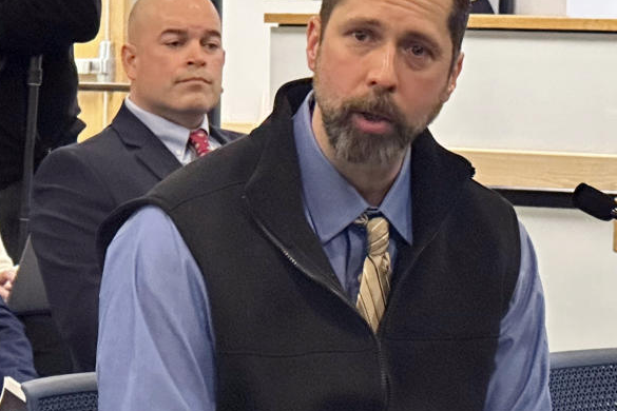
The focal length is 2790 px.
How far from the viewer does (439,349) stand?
3.11 meters

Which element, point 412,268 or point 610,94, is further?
point 610,94

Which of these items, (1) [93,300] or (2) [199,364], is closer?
(2) [199,364]

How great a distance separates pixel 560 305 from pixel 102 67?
2301mm

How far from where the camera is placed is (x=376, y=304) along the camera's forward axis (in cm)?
309

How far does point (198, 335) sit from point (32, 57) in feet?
15.5

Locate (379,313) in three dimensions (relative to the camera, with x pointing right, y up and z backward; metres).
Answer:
(0.08, -0.12, -3.08)

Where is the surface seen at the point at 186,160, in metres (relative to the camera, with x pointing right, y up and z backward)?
(-0.26, 0.09, -5.90)

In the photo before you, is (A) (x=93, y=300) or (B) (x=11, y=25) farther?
(B) (x=11, y=25)

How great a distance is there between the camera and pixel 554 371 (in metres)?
3.63

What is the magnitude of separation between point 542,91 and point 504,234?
15.1ft

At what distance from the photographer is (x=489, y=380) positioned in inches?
127

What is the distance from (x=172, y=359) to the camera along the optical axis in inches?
113

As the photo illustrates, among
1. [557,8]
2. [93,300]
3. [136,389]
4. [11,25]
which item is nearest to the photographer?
[136,389]

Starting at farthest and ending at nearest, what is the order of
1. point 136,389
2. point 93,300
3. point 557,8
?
point 557,8
point 93,300
point 136,389

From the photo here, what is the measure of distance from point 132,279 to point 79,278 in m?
2.61

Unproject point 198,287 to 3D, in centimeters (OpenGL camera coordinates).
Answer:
(-12, -9, -295)

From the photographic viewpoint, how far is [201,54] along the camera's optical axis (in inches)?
242

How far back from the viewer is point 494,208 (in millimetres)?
3312

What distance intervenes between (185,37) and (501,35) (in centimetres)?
198

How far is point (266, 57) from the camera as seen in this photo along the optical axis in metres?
9.05

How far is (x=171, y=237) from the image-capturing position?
2.96 meters

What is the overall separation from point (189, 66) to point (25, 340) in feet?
3.20
